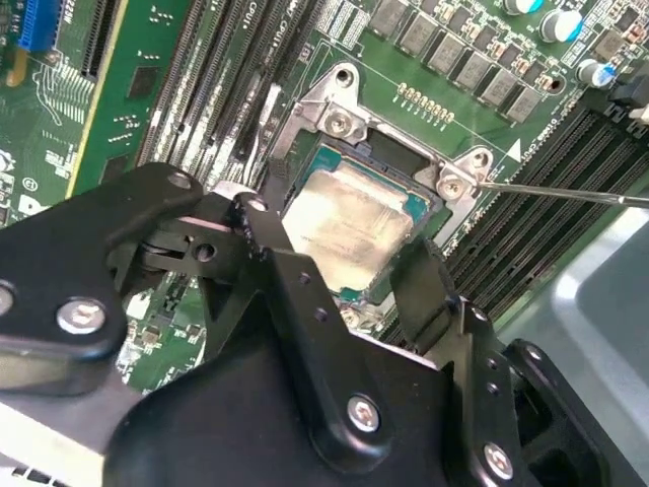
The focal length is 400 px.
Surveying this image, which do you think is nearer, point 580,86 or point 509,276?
point 580,86

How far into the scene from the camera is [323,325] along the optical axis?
0.076m

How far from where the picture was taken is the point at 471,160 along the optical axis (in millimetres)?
141

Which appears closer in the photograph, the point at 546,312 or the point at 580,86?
the point at 580,86

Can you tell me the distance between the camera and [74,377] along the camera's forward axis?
5.5cm

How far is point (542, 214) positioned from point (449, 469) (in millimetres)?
116

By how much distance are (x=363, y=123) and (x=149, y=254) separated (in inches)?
3.06

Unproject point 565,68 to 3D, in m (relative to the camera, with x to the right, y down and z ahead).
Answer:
(0.078, -0.055, 0.127)

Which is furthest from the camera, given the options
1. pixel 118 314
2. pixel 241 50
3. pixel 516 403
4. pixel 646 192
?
pixel 646 192

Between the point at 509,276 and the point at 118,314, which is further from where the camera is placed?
the point at 509,276

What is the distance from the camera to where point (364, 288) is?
16.1 centimetres

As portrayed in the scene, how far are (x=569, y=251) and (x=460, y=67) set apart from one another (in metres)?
0.090

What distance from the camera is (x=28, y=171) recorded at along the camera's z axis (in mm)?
144

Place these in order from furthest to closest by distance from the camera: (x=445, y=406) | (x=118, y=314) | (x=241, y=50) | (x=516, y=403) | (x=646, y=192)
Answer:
(x=646, y=192) > (x=241, y=50) > (x=516, y=403) > (x=445, y=406) > (x=118, y=314)

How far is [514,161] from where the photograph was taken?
0.468 feet

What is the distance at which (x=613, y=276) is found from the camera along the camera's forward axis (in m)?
0.152

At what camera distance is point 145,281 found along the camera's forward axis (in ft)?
0.309

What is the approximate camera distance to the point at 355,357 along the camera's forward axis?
7.2cm

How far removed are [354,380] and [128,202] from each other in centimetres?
6.0

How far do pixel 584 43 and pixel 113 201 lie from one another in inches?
5.58

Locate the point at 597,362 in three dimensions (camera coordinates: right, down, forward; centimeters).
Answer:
(9.7, 4.3, 14.1)

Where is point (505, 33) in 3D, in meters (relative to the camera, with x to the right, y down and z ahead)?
(0.056, -0.064, 0.122)

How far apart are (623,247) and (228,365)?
0.159m
